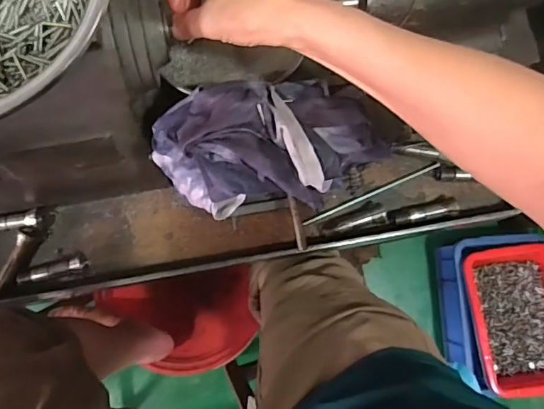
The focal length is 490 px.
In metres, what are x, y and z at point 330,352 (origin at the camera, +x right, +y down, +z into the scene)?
(0.057, 0.144, 0.484)

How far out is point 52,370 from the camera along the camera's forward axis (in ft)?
1.51

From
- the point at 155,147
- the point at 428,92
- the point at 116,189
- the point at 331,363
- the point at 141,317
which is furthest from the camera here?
the point at 141,317

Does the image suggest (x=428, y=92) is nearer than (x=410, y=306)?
Yes

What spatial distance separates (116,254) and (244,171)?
0.28m

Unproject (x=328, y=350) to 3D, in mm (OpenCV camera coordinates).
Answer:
(56, 143, 486)

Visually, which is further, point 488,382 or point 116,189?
point 488,382

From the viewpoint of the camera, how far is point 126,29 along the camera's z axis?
1.098 ft

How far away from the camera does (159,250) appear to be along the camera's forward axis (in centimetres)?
58.5

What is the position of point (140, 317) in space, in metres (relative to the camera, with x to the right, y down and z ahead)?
(-0.232, 0.198, 0.865)

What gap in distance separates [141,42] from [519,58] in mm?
379

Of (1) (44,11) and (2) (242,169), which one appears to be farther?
(2) (242,169)

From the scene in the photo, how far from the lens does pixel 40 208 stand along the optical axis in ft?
1.89

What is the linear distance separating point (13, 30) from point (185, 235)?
32.5 cm

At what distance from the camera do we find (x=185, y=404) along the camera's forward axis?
1209 millimetres

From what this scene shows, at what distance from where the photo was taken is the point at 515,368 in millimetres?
1150

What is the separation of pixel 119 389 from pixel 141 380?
0.06 meters

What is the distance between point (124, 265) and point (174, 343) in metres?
0.34

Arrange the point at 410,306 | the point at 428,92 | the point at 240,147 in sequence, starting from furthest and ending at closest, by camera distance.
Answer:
the point at 410,306, the point at 240,147, the point at 428,92

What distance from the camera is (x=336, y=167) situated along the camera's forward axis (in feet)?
1.21

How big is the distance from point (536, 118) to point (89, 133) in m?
0.33

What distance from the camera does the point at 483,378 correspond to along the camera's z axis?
1.10m

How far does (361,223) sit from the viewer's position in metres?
0.59
